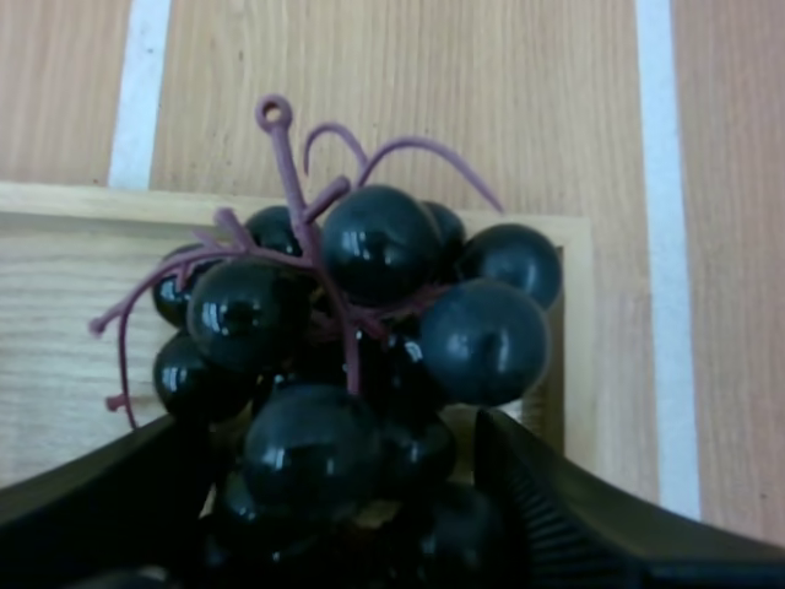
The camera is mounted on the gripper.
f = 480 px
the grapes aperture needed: 2.0cm
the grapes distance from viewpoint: 7.6cm
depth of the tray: 12.6cm
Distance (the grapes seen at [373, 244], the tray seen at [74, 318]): 9.8cm
